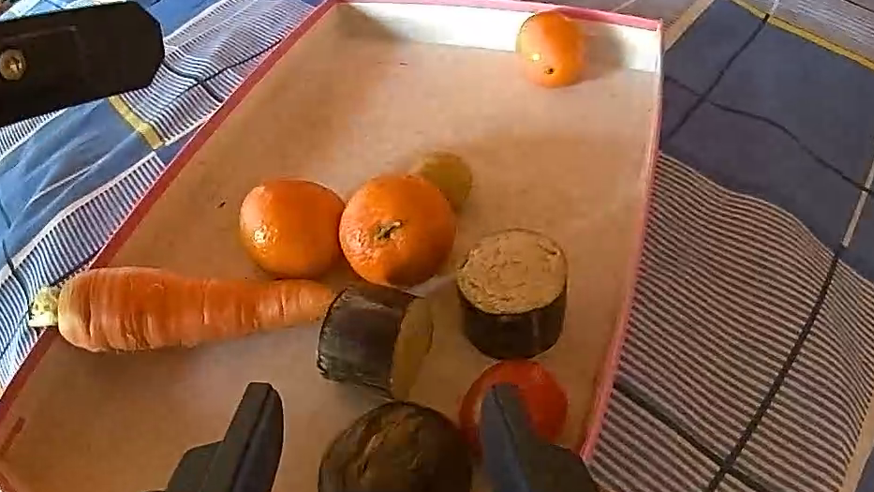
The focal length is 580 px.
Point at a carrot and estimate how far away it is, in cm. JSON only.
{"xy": [109, 306], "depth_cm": 18.2}
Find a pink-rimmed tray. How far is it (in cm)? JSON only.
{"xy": [379, 82], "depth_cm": 29.5}
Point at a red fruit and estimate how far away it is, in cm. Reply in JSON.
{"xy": [545, 403], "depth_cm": 14.6}
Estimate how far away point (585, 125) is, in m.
0.240
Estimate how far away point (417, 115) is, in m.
0.270
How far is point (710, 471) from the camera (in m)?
0.140
